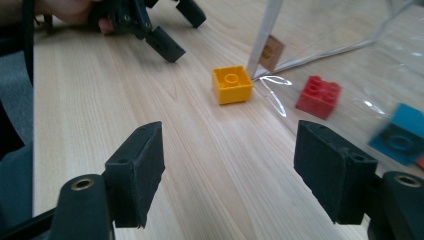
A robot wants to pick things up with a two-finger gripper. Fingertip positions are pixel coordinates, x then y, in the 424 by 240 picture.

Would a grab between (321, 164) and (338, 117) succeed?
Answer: No

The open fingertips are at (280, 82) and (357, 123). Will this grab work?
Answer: No

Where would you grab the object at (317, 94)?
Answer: [[289, 91], [344, 112]]

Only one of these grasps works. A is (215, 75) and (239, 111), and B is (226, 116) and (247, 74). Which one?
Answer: A

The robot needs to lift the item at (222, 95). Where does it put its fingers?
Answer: [[205, 69], [263, 116]]

